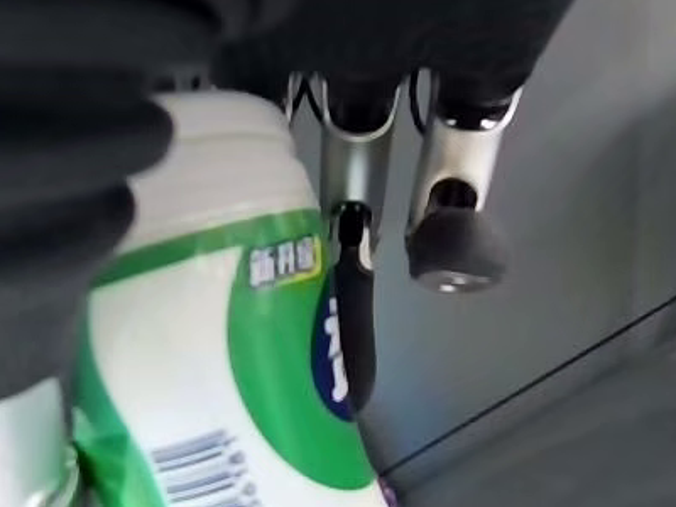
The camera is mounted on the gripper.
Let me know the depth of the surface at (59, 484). around 7.1 centimeters
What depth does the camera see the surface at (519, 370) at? around 28.6 centimeters
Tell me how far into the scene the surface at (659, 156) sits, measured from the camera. around 29.4 centimeters
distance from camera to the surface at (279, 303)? around 8.0 centimeters
